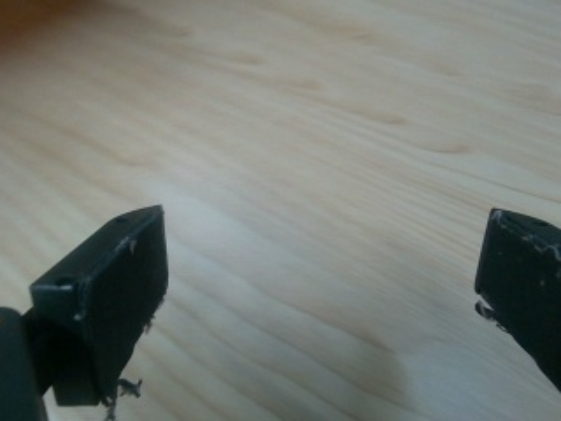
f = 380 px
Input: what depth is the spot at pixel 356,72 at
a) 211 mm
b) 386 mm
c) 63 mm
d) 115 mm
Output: a
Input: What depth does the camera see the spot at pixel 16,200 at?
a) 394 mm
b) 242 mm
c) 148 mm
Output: c
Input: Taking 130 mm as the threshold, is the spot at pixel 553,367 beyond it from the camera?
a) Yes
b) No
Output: b
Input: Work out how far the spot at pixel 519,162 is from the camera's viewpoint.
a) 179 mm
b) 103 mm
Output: a
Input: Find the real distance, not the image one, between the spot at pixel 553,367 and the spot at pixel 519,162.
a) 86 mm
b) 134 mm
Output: b
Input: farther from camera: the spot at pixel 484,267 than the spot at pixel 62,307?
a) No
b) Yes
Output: b
